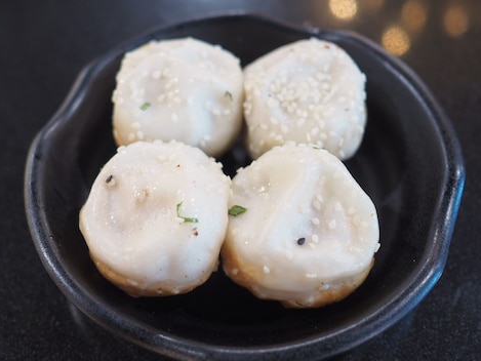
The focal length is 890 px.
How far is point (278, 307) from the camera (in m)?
0.300
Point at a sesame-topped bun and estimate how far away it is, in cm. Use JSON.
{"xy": [299, 229], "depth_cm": 28.5}
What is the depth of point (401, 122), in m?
0.330
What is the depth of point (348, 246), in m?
0.284
